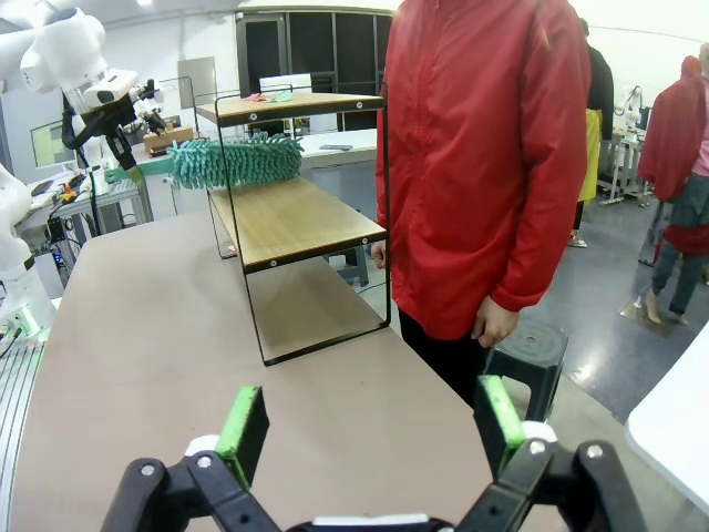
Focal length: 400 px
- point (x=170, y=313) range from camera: 67.6 centimetres.
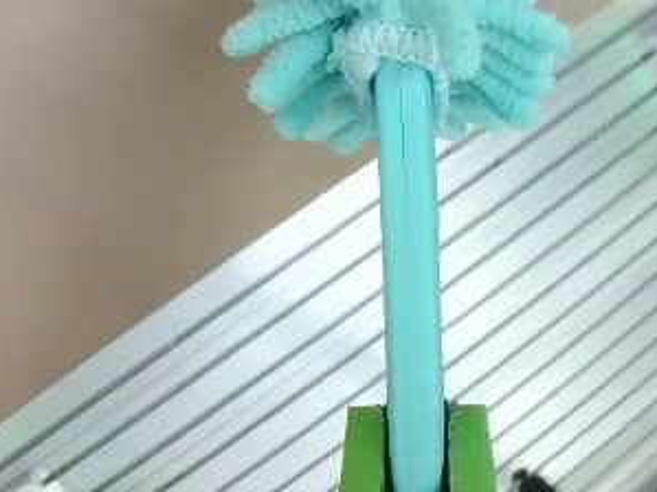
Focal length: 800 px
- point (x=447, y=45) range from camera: 12.7 centimetres.
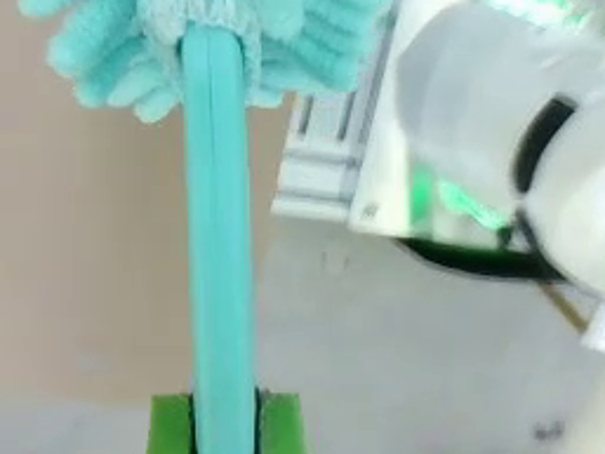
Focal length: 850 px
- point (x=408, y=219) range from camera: 64.5 centimetres.
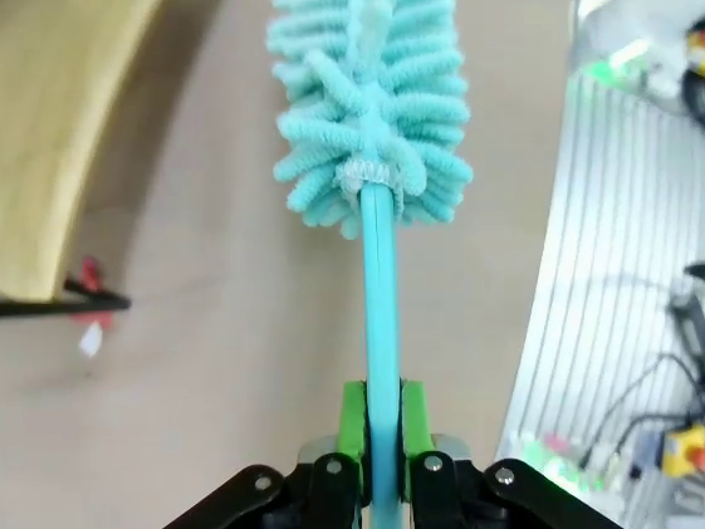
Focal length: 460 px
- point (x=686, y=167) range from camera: 65.5 centimetres.
